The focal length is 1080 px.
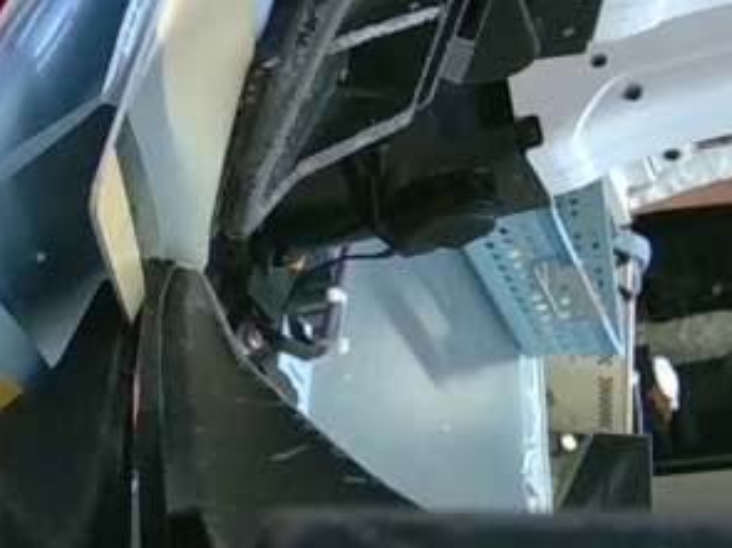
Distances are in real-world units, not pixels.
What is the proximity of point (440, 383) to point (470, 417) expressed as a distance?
59 mm

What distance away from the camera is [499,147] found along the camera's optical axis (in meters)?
0.466

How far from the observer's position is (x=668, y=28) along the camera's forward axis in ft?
1.477

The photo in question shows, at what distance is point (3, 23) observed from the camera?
0.318ft

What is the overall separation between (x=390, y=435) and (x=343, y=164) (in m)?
0.235

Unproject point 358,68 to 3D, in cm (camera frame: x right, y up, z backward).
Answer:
(-0.2, 4.3, -22.2)

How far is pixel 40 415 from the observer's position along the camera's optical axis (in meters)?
0.094

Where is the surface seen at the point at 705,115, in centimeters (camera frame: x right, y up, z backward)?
(13.1, 6.4, -45.2)

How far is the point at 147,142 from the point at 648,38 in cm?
36.4

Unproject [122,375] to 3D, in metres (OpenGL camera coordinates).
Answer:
(-0.025, -0.010, -0.109)

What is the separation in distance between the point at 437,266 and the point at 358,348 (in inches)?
8.18

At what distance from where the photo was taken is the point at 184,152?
0.138 m

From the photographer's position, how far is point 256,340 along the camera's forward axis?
510 millimetres

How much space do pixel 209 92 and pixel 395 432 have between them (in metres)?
0.567

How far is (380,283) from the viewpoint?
28.41 inches

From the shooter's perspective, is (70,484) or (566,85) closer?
(70,484)

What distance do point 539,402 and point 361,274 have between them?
43.5 centimetres

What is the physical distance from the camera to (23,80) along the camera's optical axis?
10.1 centimetres

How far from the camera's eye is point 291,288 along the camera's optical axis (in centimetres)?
55.8
